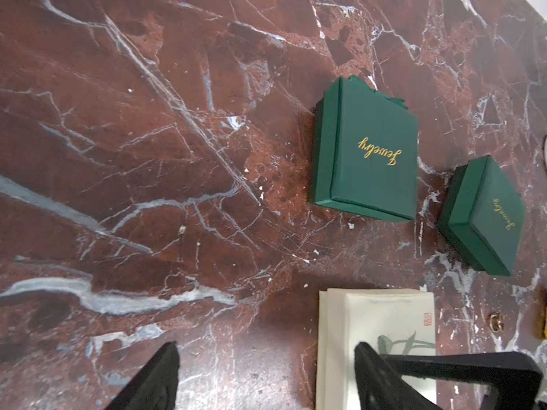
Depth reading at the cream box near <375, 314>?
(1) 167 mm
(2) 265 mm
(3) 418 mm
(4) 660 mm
(1) 167 mm
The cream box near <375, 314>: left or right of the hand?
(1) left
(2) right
(2) right
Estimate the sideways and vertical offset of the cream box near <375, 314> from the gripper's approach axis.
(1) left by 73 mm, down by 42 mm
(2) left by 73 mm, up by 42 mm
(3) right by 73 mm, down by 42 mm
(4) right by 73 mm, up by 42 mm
(3) right by 73 mm, down by 42 mm
